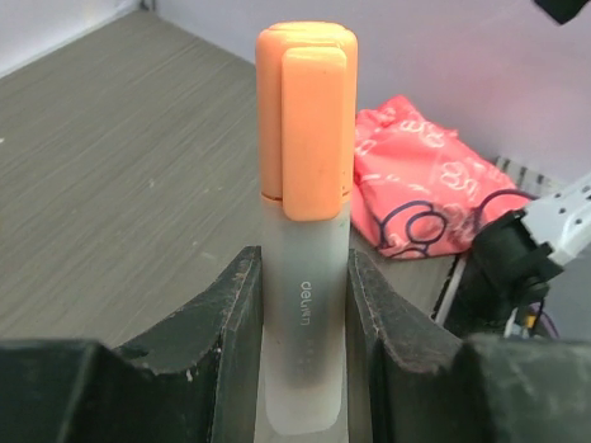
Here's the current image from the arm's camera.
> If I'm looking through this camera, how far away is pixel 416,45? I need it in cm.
It's about 76.3 cm away.
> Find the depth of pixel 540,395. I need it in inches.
The depth is 1.3 in.
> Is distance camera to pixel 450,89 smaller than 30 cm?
no
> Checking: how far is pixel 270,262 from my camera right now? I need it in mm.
133 mm or so.
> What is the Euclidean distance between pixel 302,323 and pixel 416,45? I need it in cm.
About 72.1 cm, straight-line.
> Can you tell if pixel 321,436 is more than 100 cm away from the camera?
no
